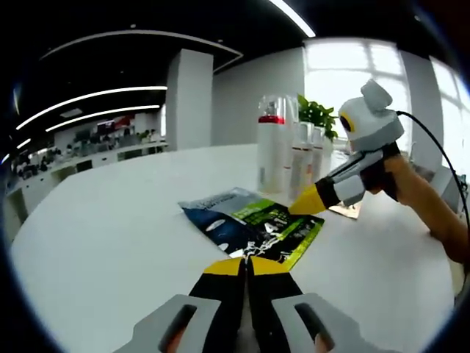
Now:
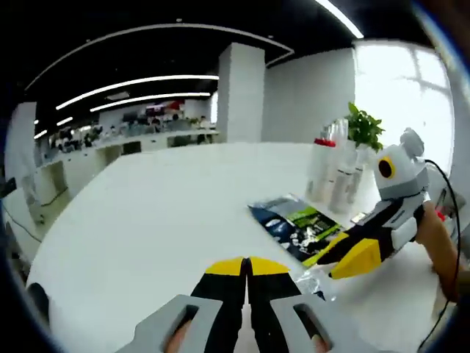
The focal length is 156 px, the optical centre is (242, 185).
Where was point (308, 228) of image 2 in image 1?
[267, 224]
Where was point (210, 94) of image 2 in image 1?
[159, 106]
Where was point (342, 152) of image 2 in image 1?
[294, 127]
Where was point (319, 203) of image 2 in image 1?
[276, 194]
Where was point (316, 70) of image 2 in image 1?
[265, 72]
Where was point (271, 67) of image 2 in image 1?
[219, 73]
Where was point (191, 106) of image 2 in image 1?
[141, 120]
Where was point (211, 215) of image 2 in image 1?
[139, 225]
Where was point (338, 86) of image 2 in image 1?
[287, 85]
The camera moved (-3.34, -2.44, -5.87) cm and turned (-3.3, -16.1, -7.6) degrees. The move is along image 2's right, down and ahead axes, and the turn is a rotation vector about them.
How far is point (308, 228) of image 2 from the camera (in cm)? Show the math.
In image 1: (267, 224)
Lens distortion: too large to triangulate
Estimated depth ≈ 21.8 cm
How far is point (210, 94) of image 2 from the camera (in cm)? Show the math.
In image 1: (159, 106)
Lens distortion: too large to triangulate
Estimated depth ≈ 458.8 cm
